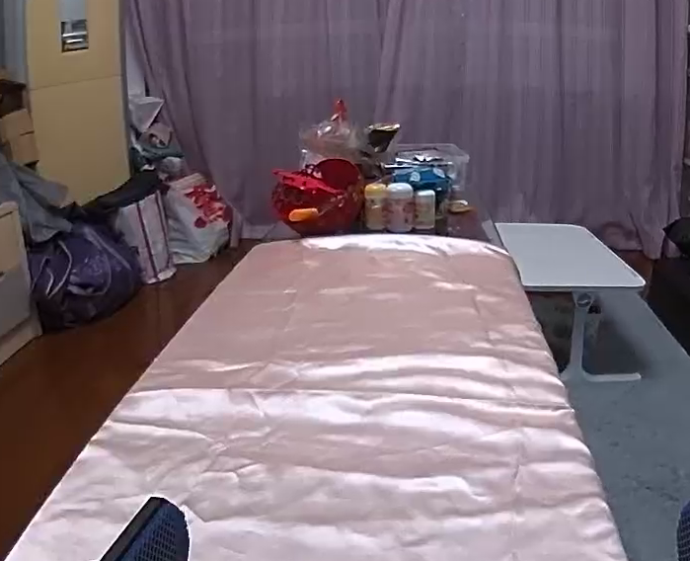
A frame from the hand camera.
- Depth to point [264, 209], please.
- 2.814 meters
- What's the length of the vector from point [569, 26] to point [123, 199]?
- 1.958 meters
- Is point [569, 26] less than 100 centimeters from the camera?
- nope
